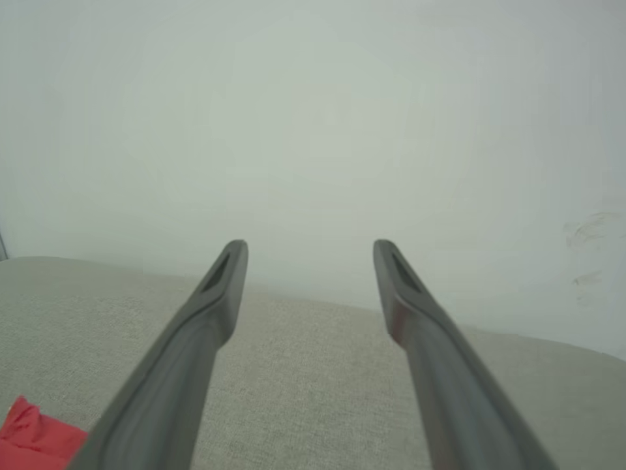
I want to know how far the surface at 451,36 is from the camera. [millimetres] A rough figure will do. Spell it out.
Five hundred four millimetres
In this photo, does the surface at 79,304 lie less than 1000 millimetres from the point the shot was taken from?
Yes
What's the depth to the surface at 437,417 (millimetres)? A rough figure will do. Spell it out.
Sixty-four millimetres
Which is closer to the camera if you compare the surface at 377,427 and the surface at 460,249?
The surface at 377,427
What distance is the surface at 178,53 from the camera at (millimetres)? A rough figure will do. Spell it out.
Six hundred twenty-three millimetres
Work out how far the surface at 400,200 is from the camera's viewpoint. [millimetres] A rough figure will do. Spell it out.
Six hundred three millimetres
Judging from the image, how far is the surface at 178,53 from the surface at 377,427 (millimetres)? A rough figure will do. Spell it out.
Seven hundred eleven millimetres
